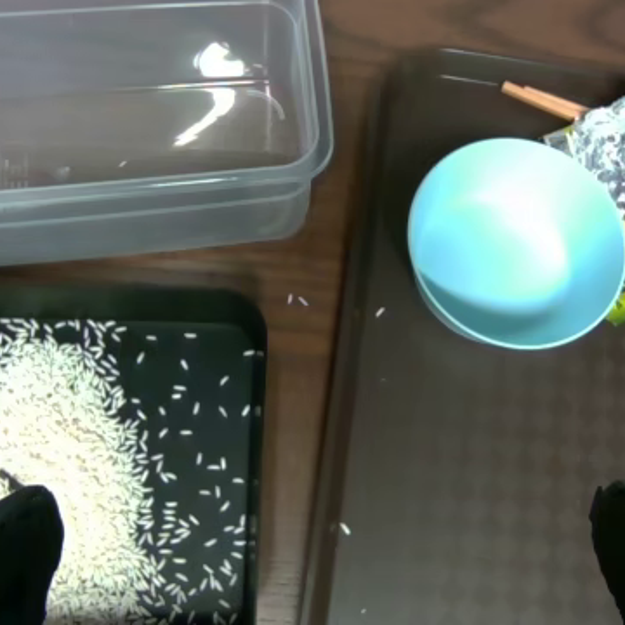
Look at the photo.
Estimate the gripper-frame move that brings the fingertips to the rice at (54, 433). 15.1 centimeters left / 12.4 centimeters down / 17.8 centimeters forward.
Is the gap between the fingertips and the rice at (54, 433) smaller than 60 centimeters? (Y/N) Y.
